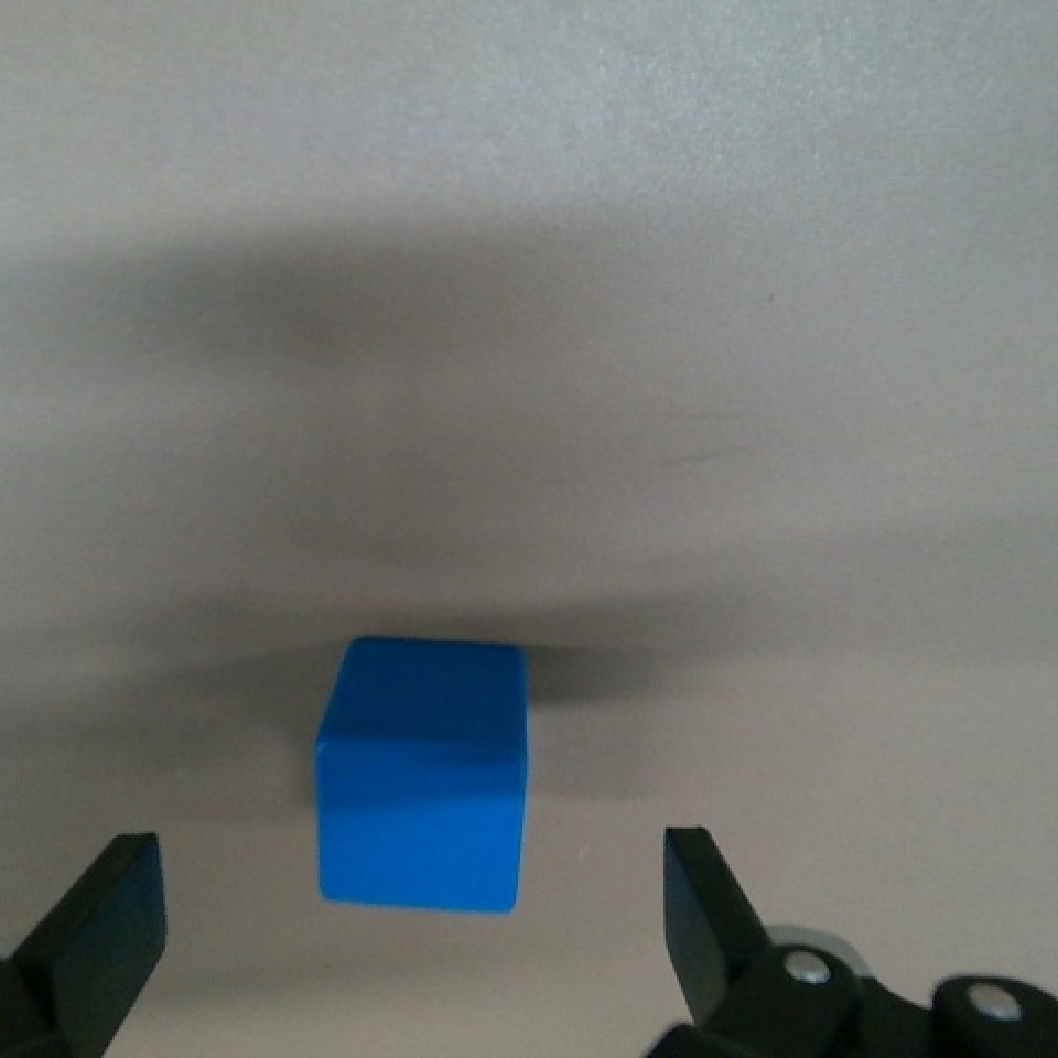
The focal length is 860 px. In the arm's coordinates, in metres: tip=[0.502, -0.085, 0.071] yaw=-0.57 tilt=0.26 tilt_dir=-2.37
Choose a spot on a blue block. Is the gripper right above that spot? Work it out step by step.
Blue block: pixel (424, 737)
Going straight down, the gripper lands at: (436, 701)
Gap right in the image ~ -0.002 m
Gap up in the image ~ -0.005 m
Image right, in the arm's axes = (cos(yaw), sin(yaw)) = (cos(-0.57), sin(-0.57)) = (0.842, -0.540)
Image up, in the arm's axes = (-sin(yaw), cos(yaw)) = (0.540, 0.842)
Move = gap right * image right + gap up * image up = -0.002 * (0.842, -0.540) + (-0.005) * (0.540, 0.842) = (-0.004, -0.003) m
Goal = tip + move = (0.502, -0.085) + (-0.004, -0.003) = (0.498, -0.088) m
Distance to move = sqrt((-0.004)**2 + (-0.003)**2) = 0.005 m
Lined up (within 0.02 m)? 0.005 < 0.02, so yes
